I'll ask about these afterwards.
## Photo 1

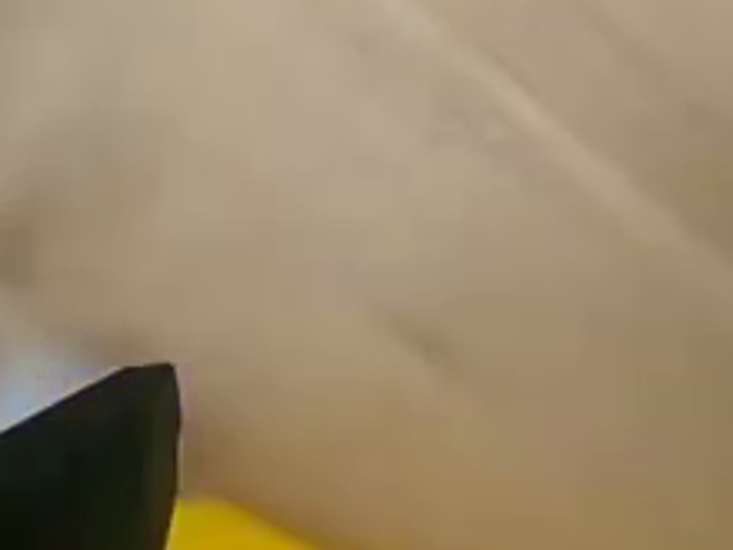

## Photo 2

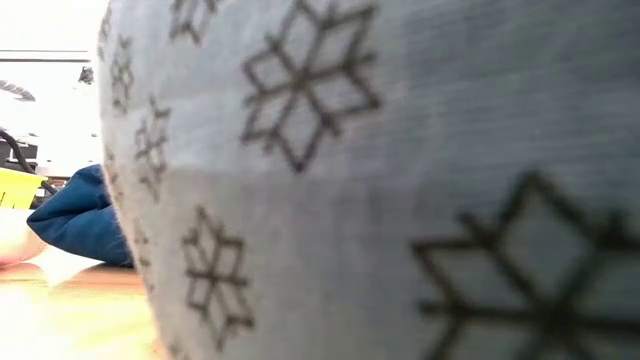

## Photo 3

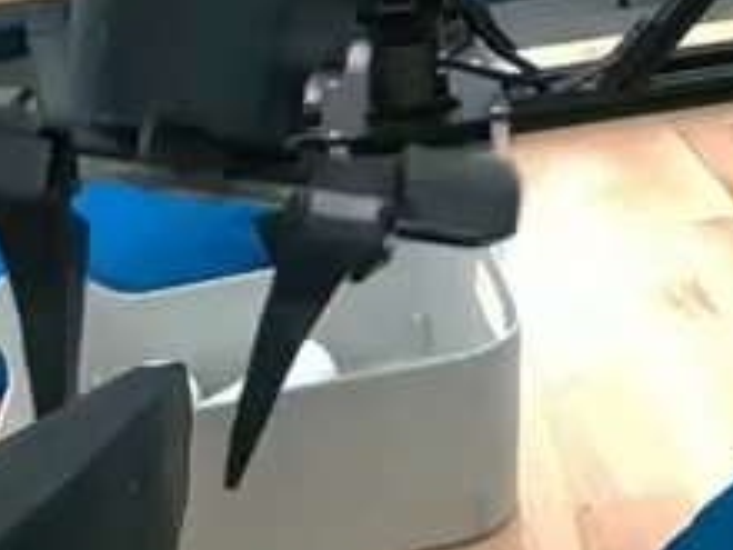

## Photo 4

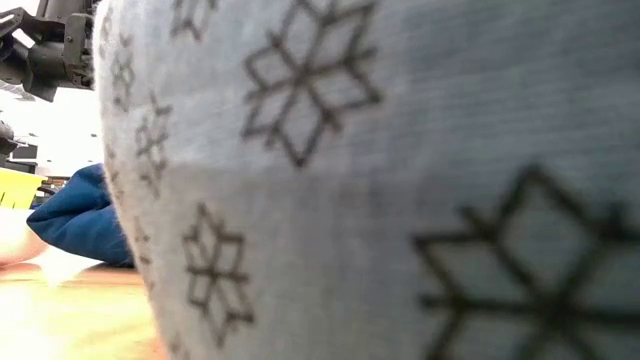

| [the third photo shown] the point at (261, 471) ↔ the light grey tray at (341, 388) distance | 4.3 centimeters |
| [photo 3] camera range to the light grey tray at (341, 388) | 35.7 centimeters |
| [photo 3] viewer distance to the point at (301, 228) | 28.1 centimeters |
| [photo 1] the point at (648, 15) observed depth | 16.5 centimeters |
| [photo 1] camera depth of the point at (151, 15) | 18.8 centimeters |
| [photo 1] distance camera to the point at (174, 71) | 18.8 centimeters |
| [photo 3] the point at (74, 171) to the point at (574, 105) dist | 50.3 centimeters |
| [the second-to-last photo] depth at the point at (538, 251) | 59.1 centimeters |
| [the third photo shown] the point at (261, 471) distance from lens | 37.3 centimeters |
